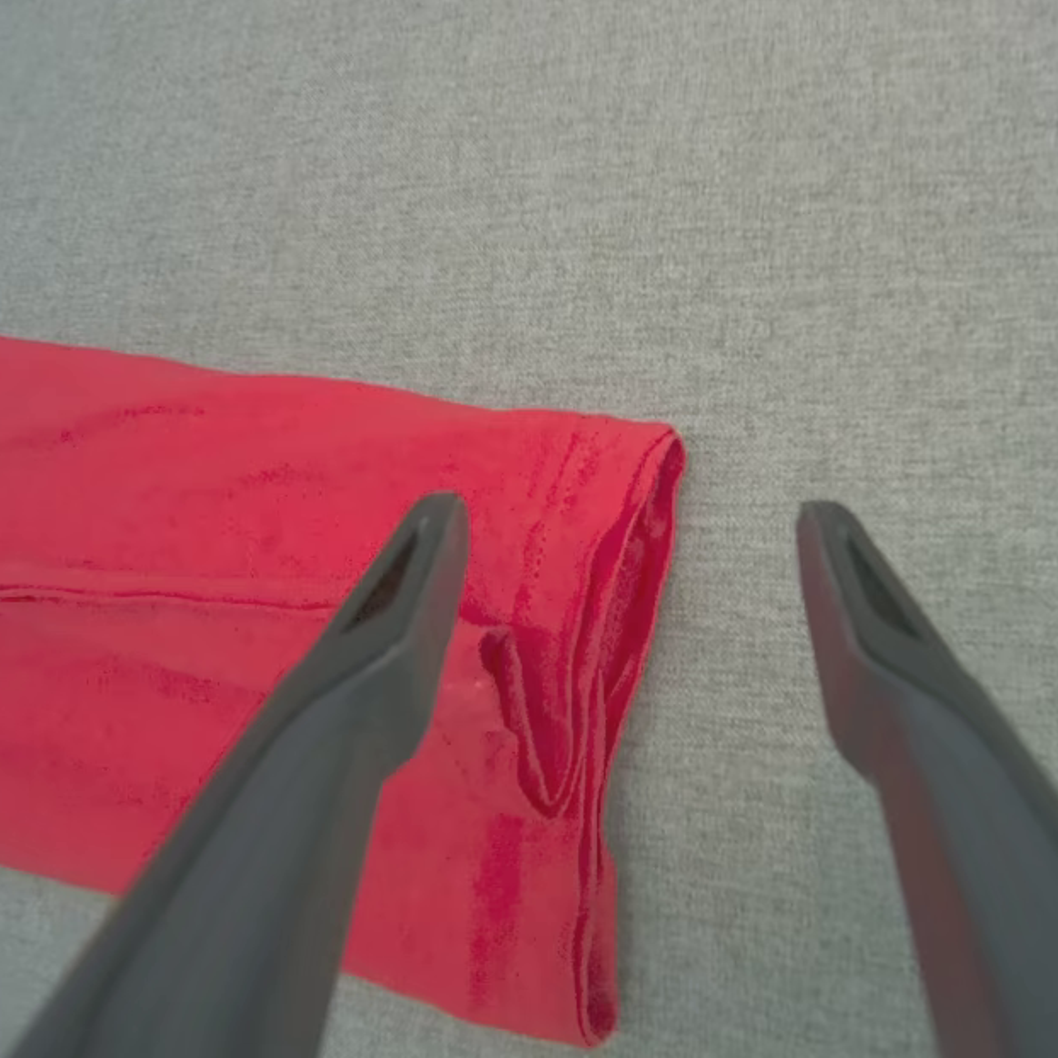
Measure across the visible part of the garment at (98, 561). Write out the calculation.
True size ≈ 13.7 cm
Endpoints: (48, 875), (132, 358)
Size in pixels = √((132 − 48)² + (875 − 358)²) = 524 px
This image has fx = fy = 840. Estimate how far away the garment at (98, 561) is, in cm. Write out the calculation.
Distance from the camera = focal length × true size ÷ size in pixels = 840 × 13.7 ÷ 524 = 22.0 cm
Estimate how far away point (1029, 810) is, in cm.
6.6
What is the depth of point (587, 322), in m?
0.196
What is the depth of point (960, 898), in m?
0.064
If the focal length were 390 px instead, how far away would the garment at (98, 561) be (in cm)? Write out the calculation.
Distance from the camera = focal length × true size ÷ size in pixels = 390 × 13.7 ÷ 524 = 10.2 cm
